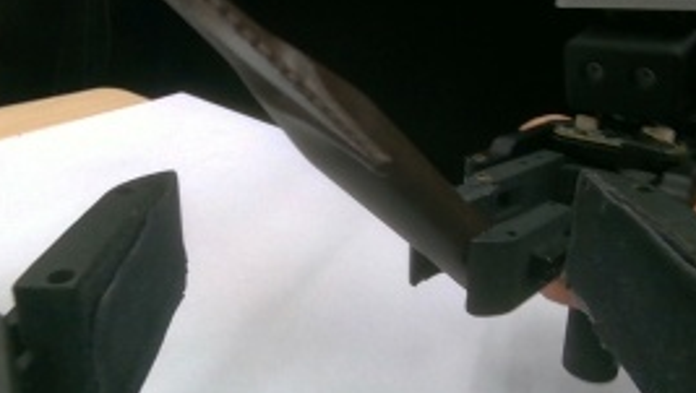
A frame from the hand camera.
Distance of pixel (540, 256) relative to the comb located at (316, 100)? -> 84 mm
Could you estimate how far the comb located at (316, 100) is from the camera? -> 106 mm
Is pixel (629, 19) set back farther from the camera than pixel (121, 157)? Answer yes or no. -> no
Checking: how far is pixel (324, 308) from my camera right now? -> 323 mm
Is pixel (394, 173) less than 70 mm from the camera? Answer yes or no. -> no
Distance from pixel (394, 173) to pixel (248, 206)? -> 296 mm
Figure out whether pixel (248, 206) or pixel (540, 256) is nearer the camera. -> pixel (540, 256)
